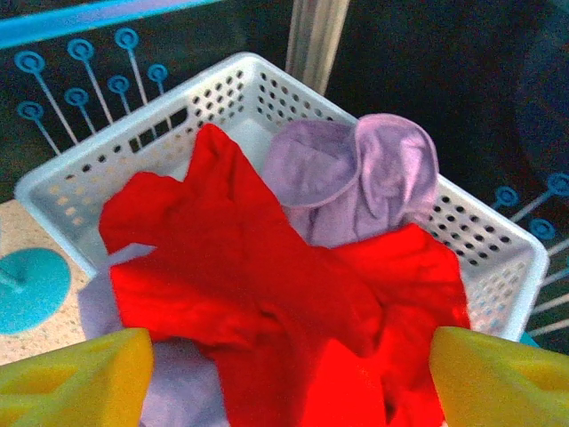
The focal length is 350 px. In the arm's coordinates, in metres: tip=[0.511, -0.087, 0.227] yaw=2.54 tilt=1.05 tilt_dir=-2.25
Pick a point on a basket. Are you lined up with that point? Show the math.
Basket: pixel (116, 151)
Going straight down, the gripper lands at: (271, 386)
Offset right in the image ≈ -0.133 m
Offset up in the image ≈ 0.190 m
Image right, in the arm's axes = (cos(yaw), sin(yaw)) = (cos(2.54), sin(2.54)) = (-0.824, 0.566)
Image up, in the arm's axes = (-sin(yaw), cos(yaw)) = (-0.566, -0.824)
Move = offset right · image right + offset up · image up = -0.133 · (-0.824, 0.566) + 0.190 · (-0.566, -0.824) = (0.002, -0.232) m
Target = tip + move = (0.511, -0.087) + (0.002, -0.232) = (0.513, -0.319) m
Distance to move = √(0.002² + (-0.232)²) = 0.232 m
Lined up (within 0.02 m)? 0.232 ≥ 0.02, so no
